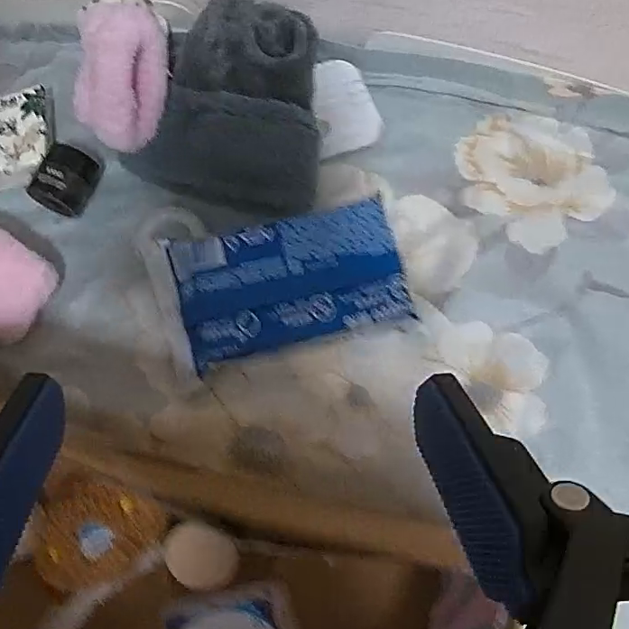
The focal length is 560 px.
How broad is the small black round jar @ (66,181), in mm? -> around 35 millimetres
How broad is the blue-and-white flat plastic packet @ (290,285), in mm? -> around 62 millimetres
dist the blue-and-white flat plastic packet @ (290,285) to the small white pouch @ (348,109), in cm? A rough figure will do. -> around 12 centimetres
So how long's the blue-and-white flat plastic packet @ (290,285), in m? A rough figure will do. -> around 0.12 metres
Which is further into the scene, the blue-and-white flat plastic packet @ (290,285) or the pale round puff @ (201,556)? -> the blue-and-white flat plastic packet
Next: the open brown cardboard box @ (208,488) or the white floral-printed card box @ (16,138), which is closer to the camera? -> the open brown cardboard box
